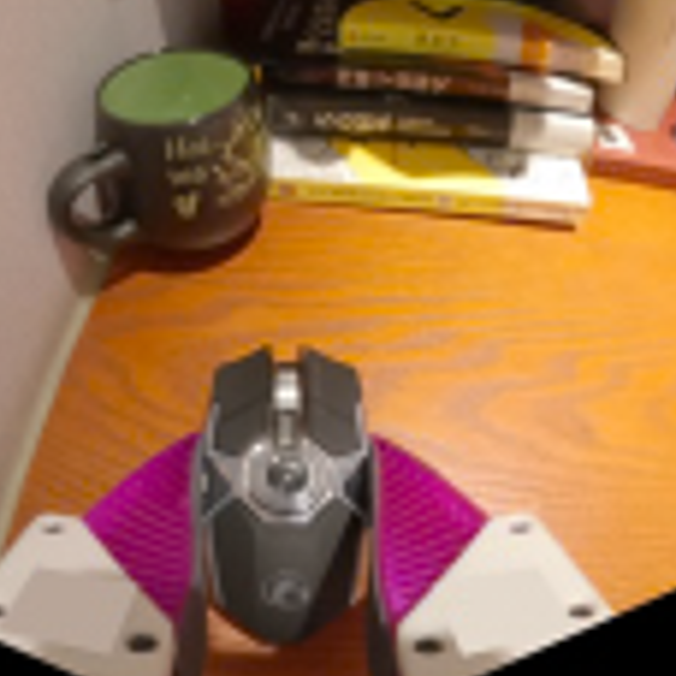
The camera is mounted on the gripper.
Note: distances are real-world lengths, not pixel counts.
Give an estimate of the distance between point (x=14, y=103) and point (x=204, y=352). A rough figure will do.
Approx. 0.15m.

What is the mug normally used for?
It is used for holding drinks such as coffee or tea.

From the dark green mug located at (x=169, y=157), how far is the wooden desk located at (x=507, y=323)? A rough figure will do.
Approx. 0.20m.

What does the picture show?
A gripper with purple ridged fingers is around a dark computer mouse above a wooden desk, with a dark mug and a stack of books behind it.

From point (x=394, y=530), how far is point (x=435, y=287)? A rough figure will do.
Approx. 0.20m.

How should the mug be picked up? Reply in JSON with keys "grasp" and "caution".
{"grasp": "by the handle on its left side", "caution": "keep it upright and avoid bumping the wall or books"}

